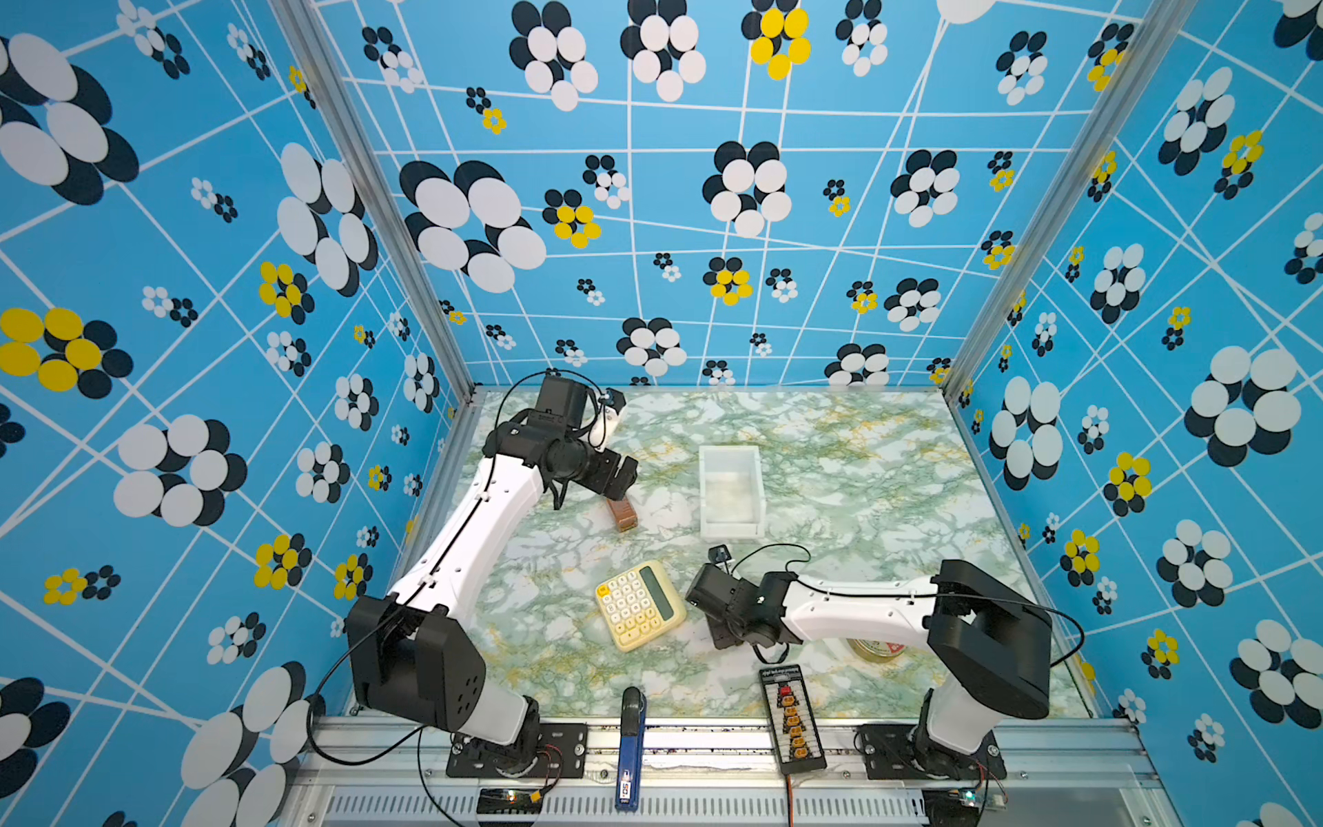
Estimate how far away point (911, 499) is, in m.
1.029
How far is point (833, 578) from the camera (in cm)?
92.7
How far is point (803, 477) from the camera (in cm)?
106.9
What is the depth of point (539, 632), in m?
0.865
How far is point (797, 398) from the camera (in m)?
1.209
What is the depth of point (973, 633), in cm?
44.9
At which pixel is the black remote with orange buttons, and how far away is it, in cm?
(794, 725), 75.4 cm
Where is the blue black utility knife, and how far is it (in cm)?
(633, 701), 75.2 cm
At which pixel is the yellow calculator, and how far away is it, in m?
(638, 605), 0.869 m
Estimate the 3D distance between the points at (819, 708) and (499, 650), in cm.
52.7
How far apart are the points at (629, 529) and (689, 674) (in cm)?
28.4
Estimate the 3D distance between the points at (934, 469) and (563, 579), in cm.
78.9
